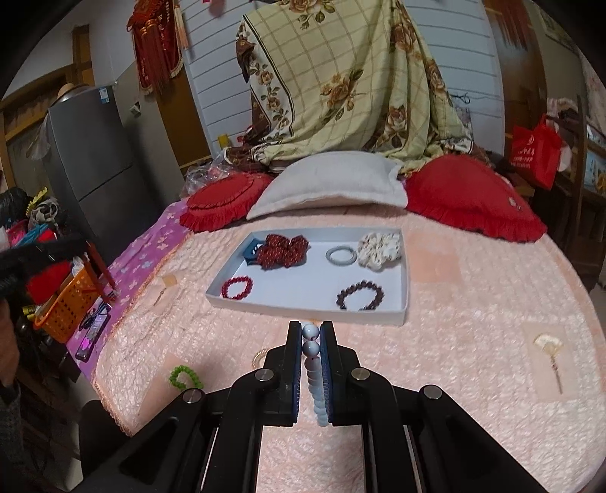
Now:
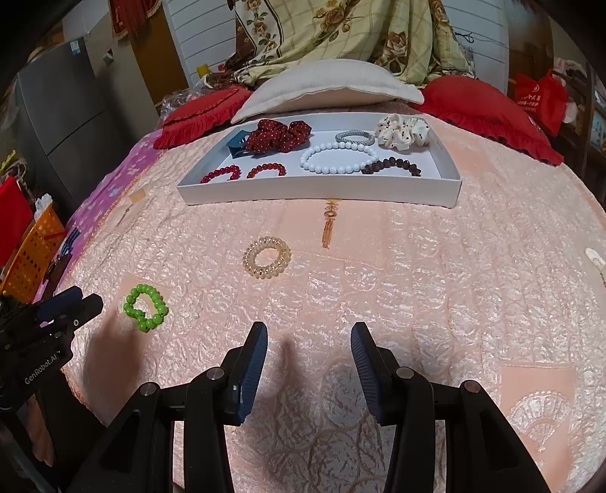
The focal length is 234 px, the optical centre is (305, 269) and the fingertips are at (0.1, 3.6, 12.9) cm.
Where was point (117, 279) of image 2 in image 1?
[161, 355]
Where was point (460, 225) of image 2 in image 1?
[401, 342]
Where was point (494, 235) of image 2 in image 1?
[430, 347]
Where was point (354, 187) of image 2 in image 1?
[327, 316]
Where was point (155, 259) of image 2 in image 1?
[191, 347]
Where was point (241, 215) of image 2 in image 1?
[251, 326]
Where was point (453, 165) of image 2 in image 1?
[406, 291]
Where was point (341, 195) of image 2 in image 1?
[320, 318]
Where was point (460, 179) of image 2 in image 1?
[408, 305]
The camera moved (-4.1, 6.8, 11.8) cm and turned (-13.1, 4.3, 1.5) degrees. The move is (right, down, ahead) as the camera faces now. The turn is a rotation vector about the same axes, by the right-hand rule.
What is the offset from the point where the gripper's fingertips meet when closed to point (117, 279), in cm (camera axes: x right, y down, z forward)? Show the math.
In image 1: (161, 355)
Lens distortion: too large to triangulate
Depth ≈ 22.4 cm
Right of the camera ≈ -23.6 cm
Down from the camera ≈ 1.3 cm
From the fingertips = (right, down, depth) - fingertips = (-23.6, 1.3, 22.4) - (0.1, 3.6, 12.9) = (-23.7, -2.3, 9.5) cm
Between the fingers? no
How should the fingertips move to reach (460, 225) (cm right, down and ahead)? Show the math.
In image 1: (401, 342)
Lens distortion: too large to triangulate
Depth ≈ 18.6 cm
Right of the camera ≈ 14.9 cm
Down from the camera ≈ -4.3 cm
From the fingertips = (right, down, depth) - fingertips = (14.9, -4.3, 18.6) - (0.1, 3.6, 12.9) = (14.8, -7.9, 5.7) cm
Between the fingers? no
